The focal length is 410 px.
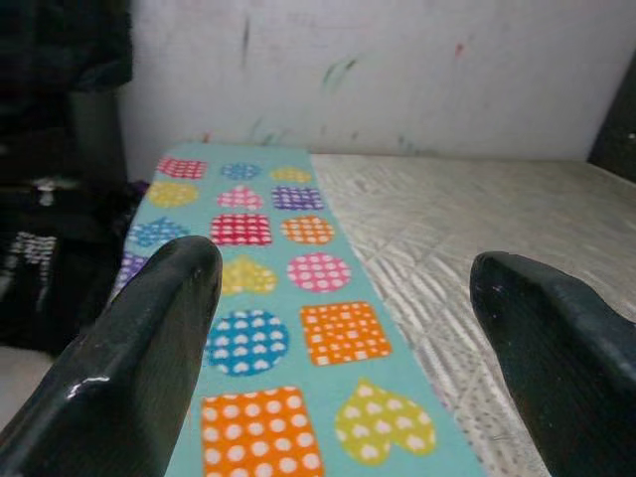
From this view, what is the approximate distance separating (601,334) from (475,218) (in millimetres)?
1080

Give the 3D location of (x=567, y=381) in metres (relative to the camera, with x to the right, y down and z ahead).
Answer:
(0.040, 0.023, 0.065)

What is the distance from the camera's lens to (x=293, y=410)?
20.45 inches

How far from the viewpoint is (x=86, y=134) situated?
97.8 cm

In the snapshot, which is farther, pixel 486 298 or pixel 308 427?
pixel 308 427

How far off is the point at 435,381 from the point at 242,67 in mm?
1069

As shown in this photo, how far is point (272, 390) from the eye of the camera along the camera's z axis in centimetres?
54.5

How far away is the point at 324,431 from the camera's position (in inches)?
19.59

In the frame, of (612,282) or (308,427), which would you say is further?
(612,282)

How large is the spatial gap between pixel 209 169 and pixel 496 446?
3.087ft

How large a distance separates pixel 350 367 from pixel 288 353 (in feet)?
0.31

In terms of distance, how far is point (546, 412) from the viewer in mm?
72

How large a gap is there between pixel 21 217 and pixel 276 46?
83.8 cm

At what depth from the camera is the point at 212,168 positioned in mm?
1145

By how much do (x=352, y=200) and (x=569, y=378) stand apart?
1.04 m

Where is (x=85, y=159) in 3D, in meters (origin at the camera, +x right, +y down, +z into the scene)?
(-0.564, -0.188, 0.974)

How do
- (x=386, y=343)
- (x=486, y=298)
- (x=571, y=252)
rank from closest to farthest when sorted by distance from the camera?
(x=486, y=298)
(x=386, y=343)
(x=571, y=252)

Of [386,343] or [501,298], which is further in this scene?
[386,343]

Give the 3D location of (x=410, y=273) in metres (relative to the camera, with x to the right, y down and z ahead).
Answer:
(0.182, 0.073, 0.817)

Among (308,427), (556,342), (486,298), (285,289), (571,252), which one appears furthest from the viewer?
(571,252)

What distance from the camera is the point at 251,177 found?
1.13 m

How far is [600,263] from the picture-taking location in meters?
0.93

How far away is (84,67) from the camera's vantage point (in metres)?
0.87
